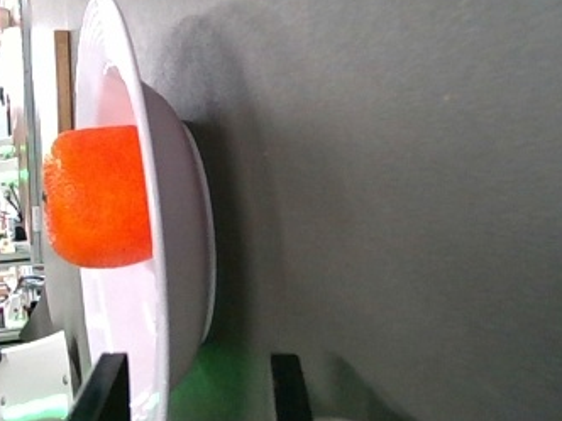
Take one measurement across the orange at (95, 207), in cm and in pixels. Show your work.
True span ≈ 5.5 cm
Edge pixels: (88, 128), (101, 266)
Span in pixels = √((101 − 88)² + (266 − 128)²) = 139 px
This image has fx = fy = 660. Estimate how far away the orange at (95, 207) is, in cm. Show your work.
Depth = focal length × true span ÷ span in pixels = 660 × 5.5 ÷ 139 = 26.1 cm
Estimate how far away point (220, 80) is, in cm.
24.3
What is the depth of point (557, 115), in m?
0.099
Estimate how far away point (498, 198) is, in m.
0.111
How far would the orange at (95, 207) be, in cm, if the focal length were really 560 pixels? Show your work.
Depth = focal length × true span ÷ span in pixels = 560 × 5.5 ÷ 139 = 22.2 cm
